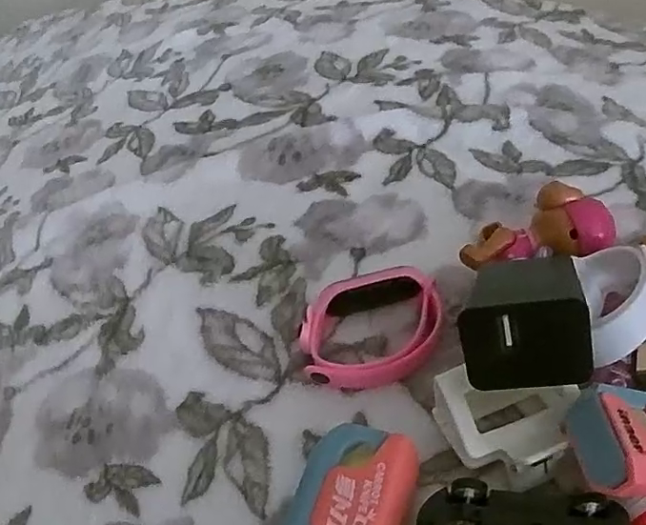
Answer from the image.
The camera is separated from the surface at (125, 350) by 0.282 m.
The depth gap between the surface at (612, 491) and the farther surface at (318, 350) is 0.090 m.
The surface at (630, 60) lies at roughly 0.402 m from the camera.
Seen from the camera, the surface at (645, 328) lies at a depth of 0.205 m.
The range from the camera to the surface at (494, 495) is 0.183 m.
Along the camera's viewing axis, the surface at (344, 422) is 0.235 m out.
